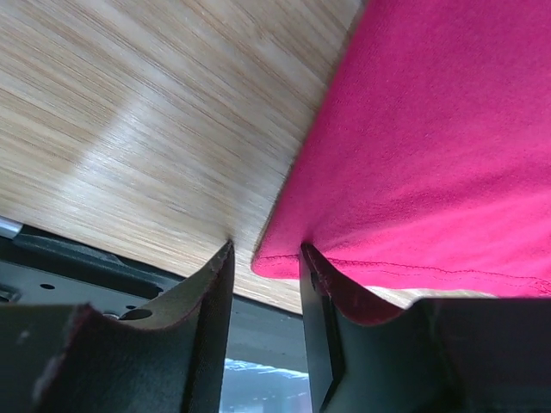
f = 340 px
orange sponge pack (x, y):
not in view
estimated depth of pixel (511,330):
0.033 meters
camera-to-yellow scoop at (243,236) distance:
no yellow scoop in this image
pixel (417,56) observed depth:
0.077 meters
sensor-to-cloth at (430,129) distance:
0.094 meters
